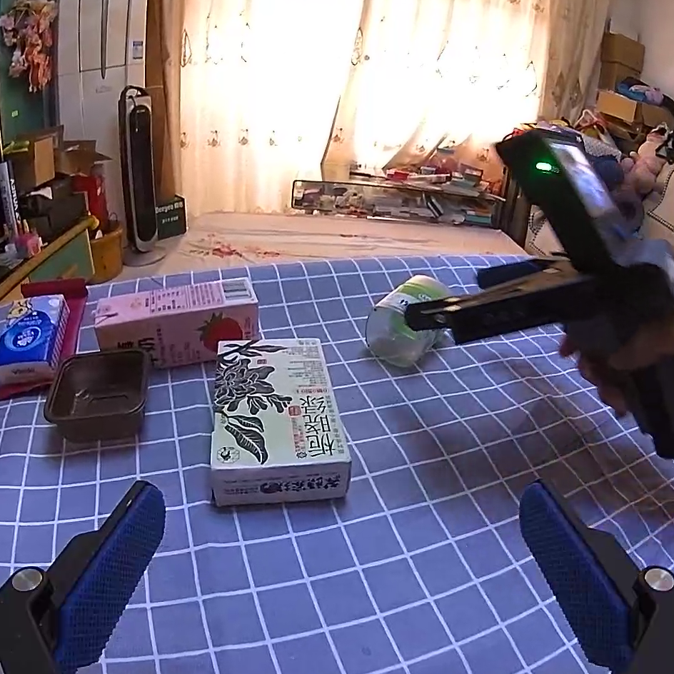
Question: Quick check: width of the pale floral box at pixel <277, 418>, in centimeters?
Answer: Approximately 6.9 cm

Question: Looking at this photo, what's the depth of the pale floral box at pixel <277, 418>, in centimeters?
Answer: Approximately 23.6 cm

